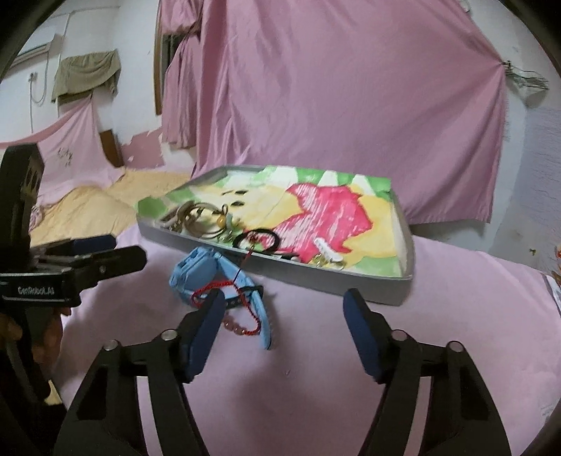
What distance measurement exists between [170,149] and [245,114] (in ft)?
3.231

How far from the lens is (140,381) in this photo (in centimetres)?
11.3

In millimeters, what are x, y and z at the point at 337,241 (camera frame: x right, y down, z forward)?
(68, 6, 258)

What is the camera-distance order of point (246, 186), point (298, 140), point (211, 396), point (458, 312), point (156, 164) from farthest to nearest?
point (156, 164) → point (298, 140) → point (246, 186) → point (458, 312) → point (211, 396)

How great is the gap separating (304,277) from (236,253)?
65 mm

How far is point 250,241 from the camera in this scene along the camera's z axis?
25.6 centimetres

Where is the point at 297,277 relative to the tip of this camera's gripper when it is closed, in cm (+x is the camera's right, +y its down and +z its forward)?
(1.3, 0.0, 6.3)

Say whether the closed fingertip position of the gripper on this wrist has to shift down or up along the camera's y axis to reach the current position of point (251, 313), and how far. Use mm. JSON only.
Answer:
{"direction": "down", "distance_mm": 30}

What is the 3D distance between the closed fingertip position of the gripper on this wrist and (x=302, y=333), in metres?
0.056

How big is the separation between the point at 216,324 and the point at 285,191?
1.021ft

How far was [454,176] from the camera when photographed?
72.0 cm

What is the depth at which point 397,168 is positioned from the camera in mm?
835

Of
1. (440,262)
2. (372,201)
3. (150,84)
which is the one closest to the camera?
(440,262)

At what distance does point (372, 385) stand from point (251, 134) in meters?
1.021

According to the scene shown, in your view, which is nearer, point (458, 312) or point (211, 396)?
point (211, 396)

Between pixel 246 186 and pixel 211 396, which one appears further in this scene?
pixel 246 186

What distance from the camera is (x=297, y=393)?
0.121 meters

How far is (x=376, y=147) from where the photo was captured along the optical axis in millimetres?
829

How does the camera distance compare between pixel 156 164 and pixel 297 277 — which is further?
pixel 156 164

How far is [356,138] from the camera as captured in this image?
84.4cm

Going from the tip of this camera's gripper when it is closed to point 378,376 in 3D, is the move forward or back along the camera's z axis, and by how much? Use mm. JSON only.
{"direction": "back", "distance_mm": 69}

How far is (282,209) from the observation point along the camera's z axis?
0.334 m

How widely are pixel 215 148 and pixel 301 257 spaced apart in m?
0.908

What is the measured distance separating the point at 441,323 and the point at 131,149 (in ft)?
8.428

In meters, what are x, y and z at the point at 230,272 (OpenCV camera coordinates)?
(-0.047, 0.032, 0.191)

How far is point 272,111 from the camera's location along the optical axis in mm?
882

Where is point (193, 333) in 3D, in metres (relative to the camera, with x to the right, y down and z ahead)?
(-0.035, 0.038, 0.074)
